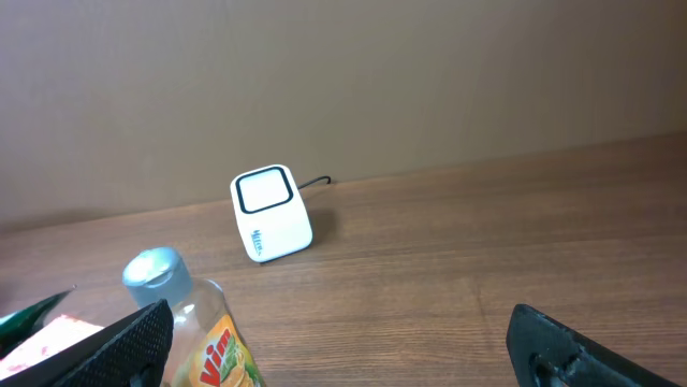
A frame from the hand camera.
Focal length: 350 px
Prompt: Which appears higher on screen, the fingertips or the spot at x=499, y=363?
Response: the fingertips

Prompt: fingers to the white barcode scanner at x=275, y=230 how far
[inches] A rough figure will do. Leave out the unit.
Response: 14

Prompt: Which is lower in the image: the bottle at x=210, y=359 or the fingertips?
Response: the bottle at x=210, y=359

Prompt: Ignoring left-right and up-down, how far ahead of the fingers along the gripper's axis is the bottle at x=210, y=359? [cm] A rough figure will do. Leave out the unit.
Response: 7

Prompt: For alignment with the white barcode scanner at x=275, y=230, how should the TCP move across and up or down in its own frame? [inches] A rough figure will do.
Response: left: 3; down: 6

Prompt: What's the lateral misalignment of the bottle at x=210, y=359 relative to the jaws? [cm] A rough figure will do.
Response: left: 8

